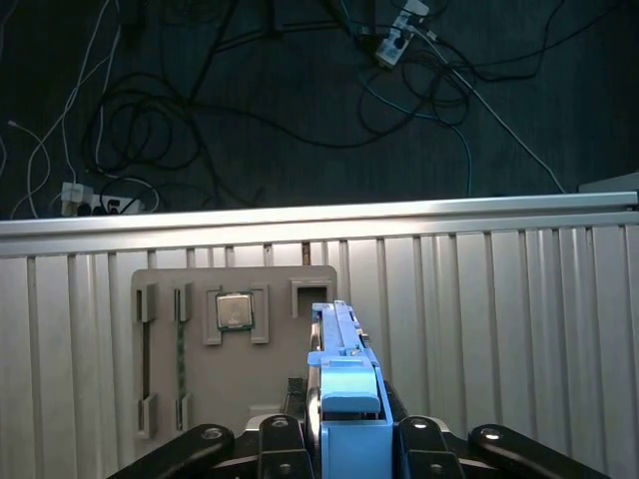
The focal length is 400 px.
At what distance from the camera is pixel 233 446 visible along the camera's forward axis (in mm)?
102

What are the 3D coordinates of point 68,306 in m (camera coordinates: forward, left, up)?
(0.397, 0.255, -0.063)

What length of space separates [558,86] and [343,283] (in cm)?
133.3

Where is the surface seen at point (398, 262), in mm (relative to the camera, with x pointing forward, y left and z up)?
(423, -85, -20)

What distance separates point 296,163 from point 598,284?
3.145ft

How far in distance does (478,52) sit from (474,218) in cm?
113.1

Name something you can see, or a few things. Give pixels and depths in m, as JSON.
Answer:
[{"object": "ribbed metal counter", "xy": [499, 330], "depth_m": 0.428}, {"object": "disk", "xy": [339, 334], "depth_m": 0.162}, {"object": "grey fixture plate", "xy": [235, 374], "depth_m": 0.397}, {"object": "shiny square chip", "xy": [237, 310], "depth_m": 0.390}]

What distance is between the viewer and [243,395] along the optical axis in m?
0.40

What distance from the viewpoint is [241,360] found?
398mm

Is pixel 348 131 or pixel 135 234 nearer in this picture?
pixel 135 234

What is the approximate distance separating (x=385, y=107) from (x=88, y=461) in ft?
3.94

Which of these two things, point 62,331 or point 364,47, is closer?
point 62,331

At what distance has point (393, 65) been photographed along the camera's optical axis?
1287 mm

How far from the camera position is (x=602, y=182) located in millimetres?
1270

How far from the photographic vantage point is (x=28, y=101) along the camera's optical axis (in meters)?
1.22

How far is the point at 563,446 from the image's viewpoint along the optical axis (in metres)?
0.43

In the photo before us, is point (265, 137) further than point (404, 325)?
Yes

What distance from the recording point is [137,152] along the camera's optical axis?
1228mm
